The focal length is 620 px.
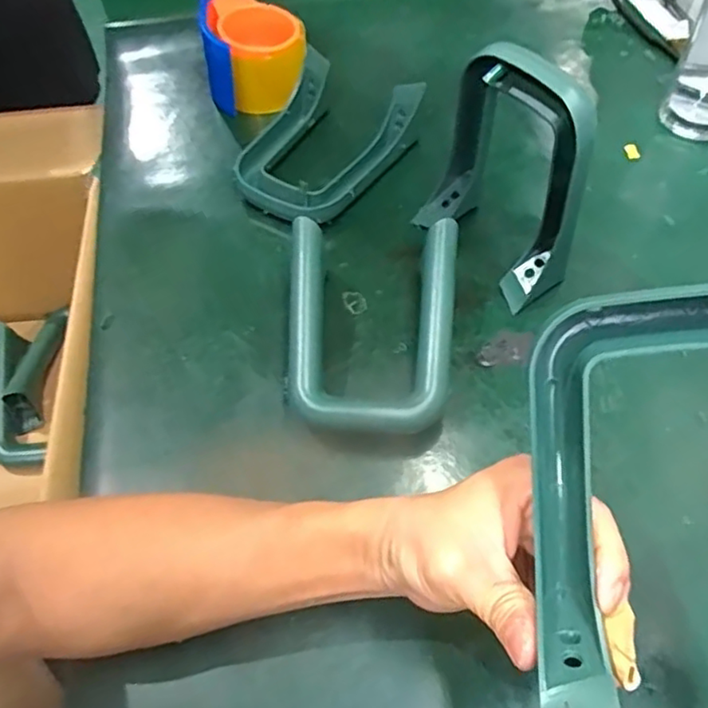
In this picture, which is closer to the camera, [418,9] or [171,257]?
[171,257]

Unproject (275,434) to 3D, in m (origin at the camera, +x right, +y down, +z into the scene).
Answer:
(-0.055, 0.056, 0.432)

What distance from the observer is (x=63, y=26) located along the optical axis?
845 mm

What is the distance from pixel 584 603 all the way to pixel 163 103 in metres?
0.610

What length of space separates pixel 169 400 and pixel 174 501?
13.1 cm

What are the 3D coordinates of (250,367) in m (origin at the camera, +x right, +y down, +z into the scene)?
(-0.076, 0.010, 0.460)

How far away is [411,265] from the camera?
20.18 inches

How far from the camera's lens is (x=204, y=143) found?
610mm

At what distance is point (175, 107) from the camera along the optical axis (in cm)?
64.8

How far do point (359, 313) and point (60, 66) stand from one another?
2.456 feet

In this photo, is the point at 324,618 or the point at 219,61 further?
the point at 219,61

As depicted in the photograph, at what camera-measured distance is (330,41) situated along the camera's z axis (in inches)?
29.20

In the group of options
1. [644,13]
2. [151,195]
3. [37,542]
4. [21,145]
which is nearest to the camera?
[37,542]

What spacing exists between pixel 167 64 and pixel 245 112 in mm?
126

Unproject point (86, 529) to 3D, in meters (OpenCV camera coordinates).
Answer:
(-0.138, 0.090, 0.320)

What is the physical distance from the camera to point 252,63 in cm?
59.7

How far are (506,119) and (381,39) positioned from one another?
0.221 m

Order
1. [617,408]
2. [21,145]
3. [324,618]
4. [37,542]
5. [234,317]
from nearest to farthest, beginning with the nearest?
[37,542] → [324,618] → [617,408] → [234,317] → [21,145]

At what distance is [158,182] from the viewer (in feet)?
1.929

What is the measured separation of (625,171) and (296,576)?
1.516ft

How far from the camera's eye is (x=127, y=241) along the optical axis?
0.544 meters

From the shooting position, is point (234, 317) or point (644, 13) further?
point (644, 13)

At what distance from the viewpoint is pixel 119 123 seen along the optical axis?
62.8 cm
